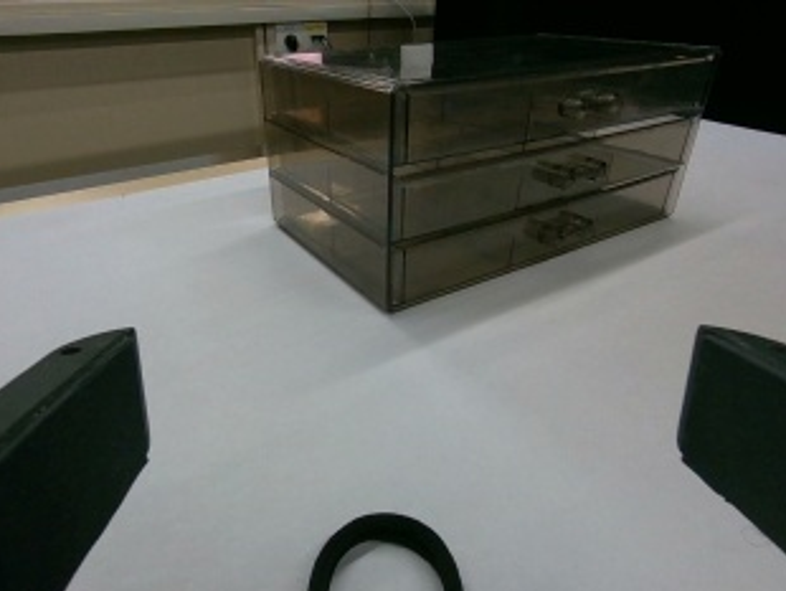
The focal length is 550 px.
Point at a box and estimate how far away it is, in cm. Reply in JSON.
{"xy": [470, 155], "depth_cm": 25.1}
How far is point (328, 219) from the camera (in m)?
0.290
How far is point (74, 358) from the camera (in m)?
0.078
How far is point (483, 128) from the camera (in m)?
0.249
